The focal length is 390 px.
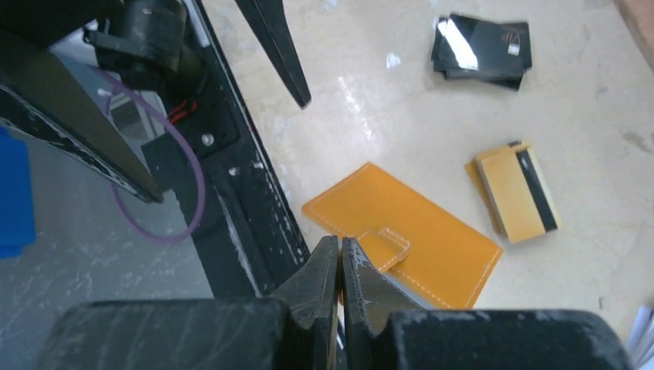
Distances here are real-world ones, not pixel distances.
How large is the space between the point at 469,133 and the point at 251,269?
287mm

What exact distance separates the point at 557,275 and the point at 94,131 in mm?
423

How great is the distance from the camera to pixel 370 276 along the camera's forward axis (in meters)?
0.098

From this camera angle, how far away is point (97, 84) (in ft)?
1.614

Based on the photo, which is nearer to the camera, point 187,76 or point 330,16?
point 187,76

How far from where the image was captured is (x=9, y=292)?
1.566 ft

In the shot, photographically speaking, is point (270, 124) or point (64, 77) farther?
point (270, 124)

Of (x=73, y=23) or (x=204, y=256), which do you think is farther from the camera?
(x=204, y=256)

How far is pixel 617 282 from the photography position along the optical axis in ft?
1.245

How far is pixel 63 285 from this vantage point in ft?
1.534

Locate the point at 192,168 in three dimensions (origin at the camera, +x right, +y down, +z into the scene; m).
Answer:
(-0.158, -0.019, 0.461)

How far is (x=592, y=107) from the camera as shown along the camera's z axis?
1.325 ft

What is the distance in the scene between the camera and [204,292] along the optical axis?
1.441 ft

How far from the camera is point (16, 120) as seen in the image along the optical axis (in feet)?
0.427

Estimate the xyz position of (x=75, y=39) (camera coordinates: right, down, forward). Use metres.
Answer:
(-0.214, -0.124, 0.336)

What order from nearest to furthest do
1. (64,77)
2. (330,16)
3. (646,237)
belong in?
(64,77)
(646,237)
(330,16)

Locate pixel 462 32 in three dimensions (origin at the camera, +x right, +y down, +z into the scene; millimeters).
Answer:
(145, -163, 403)

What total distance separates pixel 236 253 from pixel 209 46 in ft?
0.839

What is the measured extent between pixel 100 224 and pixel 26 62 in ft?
1.250

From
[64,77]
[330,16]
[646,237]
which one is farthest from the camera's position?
[330,16]

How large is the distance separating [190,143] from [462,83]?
1.066 feet

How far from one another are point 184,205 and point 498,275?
0.358m

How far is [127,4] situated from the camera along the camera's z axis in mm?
342
